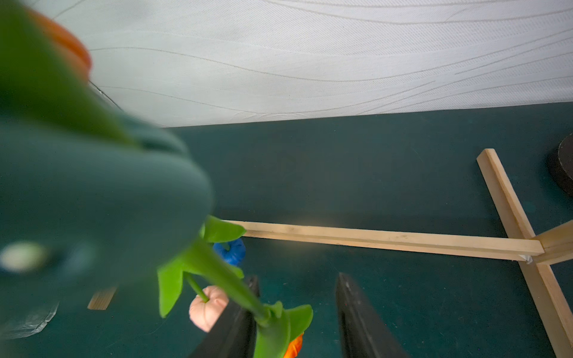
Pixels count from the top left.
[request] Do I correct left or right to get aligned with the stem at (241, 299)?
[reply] left
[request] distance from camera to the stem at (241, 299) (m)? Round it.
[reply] 0.07
